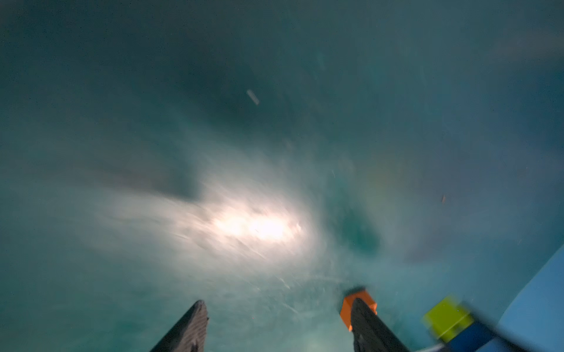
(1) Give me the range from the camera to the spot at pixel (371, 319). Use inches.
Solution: It's 3.0 inches away.
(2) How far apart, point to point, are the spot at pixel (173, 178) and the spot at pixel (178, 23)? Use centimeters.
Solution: Around 7.3 centimeters.
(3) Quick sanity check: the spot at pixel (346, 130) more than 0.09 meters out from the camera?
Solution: yes
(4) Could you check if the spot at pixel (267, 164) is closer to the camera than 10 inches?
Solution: yes
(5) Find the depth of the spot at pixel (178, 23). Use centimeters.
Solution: I'd say 9.0 centimeters.
